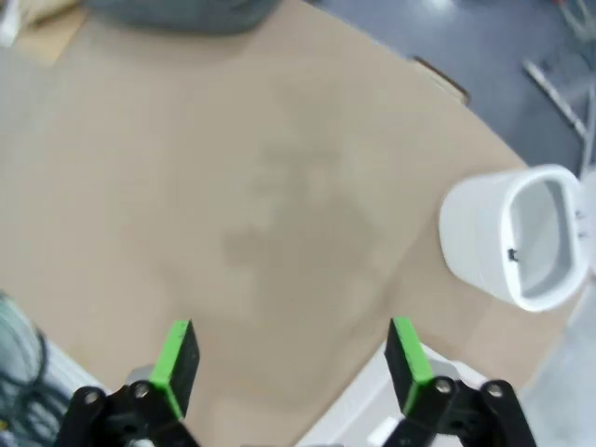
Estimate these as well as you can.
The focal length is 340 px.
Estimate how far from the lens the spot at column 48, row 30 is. 13.5 inches
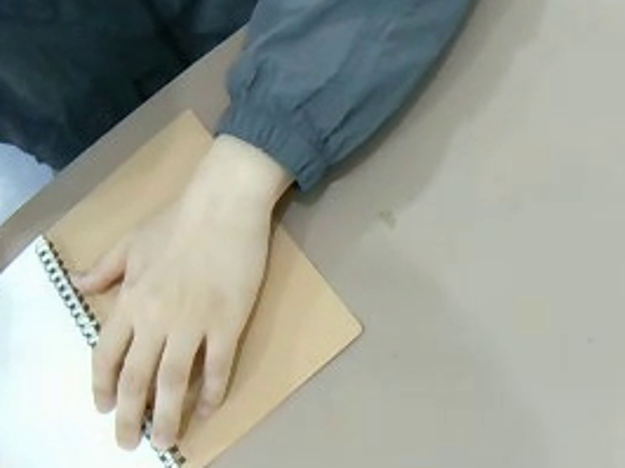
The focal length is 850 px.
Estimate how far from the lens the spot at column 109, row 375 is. 19.6 inches
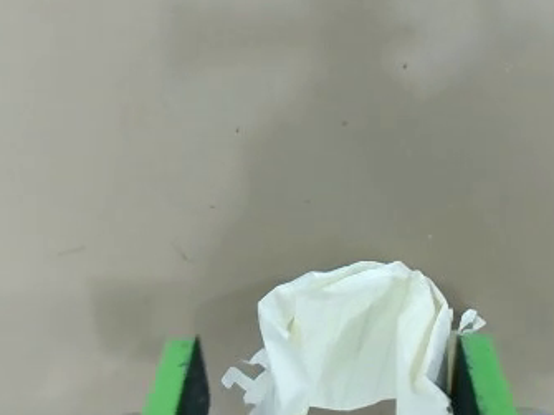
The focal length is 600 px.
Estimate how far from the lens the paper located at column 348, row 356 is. 5.3 inches
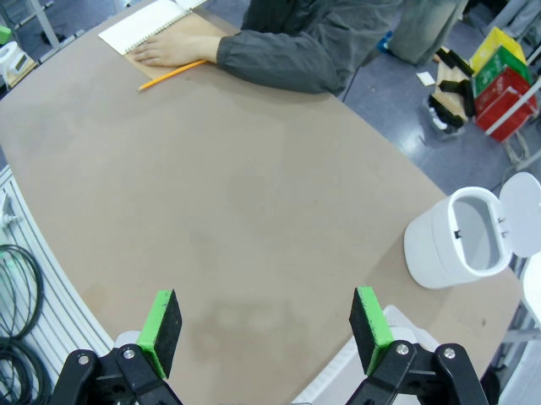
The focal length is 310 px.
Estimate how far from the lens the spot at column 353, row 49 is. 19.4 inches
